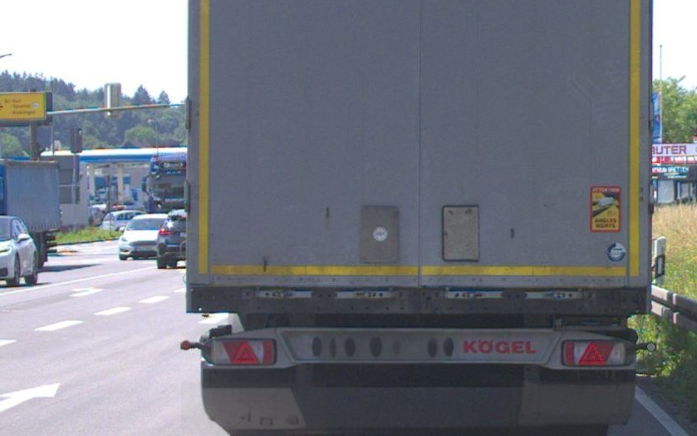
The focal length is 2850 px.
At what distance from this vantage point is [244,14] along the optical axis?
15193 mm

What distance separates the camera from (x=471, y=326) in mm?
18602

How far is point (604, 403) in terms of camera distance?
1524 cm

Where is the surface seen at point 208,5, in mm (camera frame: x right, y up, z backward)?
(-730, 1108, -15021)

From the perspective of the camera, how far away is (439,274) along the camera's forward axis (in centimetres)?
1518

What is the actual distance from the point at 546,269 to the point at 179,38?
2292 mm

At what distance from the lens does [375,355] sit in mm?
15368

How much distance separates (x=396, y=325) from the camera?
1870 cm

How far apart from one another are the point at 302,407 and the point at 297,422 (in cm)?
8

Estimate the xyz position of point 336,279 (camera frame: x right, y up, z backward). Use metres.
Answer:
(-0.07, -0.32, -15.17)

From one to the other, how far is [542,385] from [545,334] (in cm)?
144

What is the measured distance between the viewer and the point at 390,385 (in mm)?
16006

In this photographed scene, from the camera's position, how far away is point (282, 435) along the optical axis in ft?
50.2

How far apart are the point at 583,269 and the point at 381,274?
3.56 ft

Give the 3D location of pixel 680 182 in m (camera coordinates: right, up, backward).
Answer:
(1.77, 0.19, -15.13)

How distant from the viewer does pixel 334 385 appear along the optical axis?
1573 centimetres
